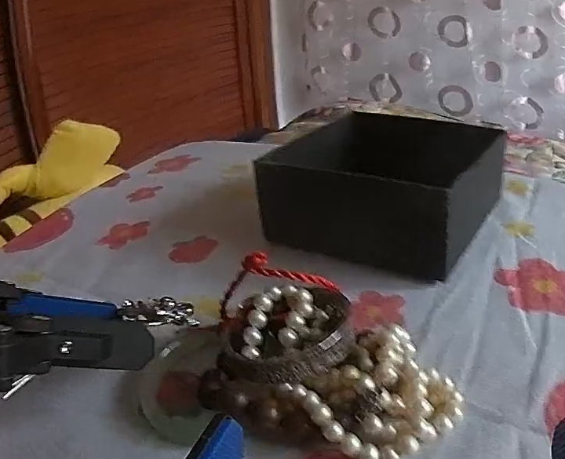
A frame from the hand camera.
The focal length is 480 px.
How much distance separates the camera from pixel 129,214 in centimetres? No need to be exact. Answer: It's about 41 centimeters away.
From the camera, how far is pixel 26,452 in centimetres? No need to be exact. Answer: About 19 centimeters from the camera.
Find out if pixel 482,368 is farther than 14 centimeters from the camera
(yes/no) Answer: Yes.
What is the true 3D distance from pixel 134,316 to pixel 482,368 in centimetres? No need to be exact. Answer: Somewhere around 16 centimeters.
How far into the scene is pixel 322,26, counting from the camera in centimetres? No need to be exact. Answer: 219 centimeters or so.
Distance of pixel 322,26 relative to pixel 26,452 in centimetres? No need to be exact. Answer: Looks like 229 centimeters.
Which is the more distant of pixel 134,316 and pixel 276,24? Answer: Pixel 276,24 is deeper.
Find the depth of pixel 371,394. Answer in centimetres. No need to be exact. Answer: Roughly 17 centimeters from the viewpoint.
